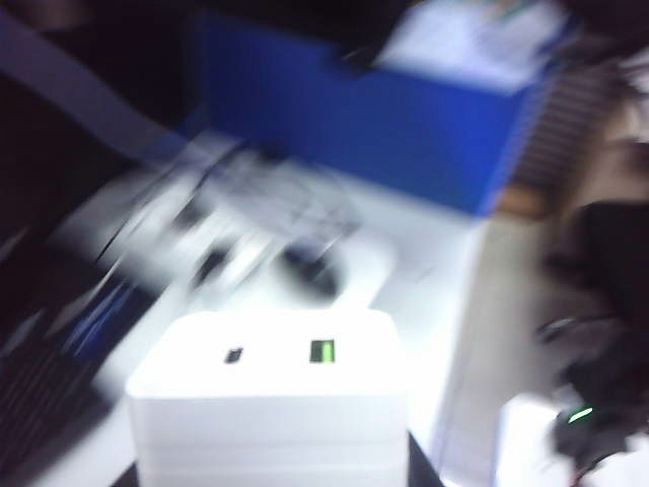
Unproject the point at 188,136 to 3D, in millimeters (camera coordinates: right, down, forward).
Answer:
(-294, -219, 934)

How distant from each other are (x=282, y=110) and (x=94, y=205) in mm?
346

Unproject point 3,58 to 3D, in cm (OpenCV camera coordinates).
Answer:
(-27.4, -15.5, 38.1)

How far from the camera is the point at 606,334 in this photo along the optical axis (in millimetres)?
1777

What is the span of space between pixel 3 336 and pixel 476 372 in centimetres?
144.8

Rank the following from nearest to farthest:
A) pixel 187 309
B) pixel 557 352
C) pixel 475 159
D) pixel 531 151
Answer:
pixel 187 309
pixel 475 159
pixel 557 352
pixel 531 151

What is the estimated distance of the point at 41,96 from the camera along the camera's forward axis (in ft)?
1.413

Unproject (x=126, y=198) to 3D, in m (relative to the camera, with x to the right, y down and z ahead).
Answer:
(-0.324, -0.073, 0.723)

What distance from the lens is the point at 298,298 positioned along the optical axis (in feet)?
2.021

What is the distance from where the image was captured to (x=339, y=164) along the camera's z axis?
2.752 ft

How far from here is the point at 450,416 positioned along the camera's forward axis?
1.474 metres

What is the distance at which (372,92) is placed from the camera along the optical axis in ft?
2.378

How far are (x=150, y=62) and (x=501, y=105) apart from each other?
1.545 ft

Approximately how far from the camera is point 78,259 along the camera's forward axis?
613 millimetres

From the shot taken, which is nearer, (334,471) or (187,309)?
(334,471)

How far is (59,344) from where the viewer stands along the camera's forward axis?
491mm

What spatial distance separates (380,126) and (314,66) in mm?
142

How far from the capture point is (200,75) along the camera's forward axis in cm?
84.9

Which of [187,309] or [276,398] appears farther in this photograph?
[187,309]

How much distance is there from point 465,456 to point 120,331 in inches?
46.67

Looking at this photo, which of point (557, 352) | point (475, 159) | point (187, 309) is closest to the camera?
point (187, 309)

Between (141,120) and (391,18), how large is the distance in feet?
1.670

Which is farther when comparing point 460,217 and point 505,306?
point 505,306
